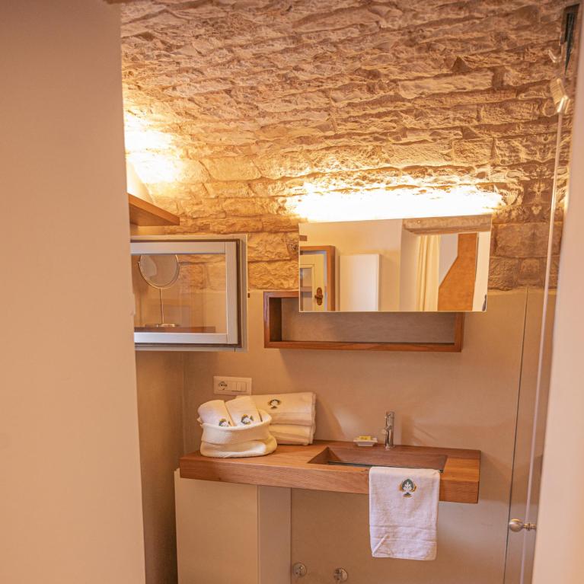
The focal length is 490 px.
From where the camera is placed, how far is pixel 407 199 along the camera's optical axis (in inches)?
87.8

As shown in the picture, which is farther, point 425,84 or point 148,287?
point 148,287

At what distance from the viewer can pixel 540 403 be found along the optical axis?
3.35 feet

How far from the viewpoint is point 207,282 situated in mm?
2131

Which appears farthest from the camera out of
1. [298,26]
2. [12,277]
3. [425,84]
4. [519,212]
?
[519,212]

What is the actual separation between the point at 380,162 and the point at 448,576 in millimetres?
2017

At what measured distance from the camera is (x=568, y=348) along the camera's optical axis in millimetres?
880

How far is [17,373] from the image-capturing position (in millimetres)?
823

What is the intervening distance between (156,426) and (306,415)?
2.50ft

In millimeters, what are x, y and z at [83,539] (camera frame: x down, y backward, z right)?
(501, -984, -423)

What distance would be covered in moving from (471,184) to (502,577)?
1.79 meters

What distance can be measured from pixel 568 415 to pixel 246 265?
57.2 inches

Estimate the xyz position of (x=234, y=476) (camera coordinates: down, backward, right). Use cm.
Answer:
(81, -213, -25)

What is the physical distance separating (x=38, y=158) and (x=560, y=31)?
124 centimetres

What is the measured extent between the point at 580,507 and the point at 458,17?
124 cm

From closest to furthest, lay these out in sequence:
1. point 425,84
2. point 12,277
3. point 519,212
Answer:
1. point 12,277
2. point 425,84
3. point 519,212

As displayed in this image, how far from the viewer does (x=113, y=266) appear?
109 centimetres

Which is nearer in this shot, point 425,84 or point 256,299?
point 425,84

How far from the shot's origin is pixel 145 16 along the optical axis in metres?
1.35

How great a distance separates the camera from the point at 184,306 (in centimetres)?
215

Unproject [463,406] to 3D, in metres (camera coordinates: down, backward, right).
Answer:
(0.54, -2.31, 0.82)

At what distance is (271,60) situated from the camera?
1.59m

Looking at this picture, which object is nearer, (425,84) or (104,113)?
(104,113)
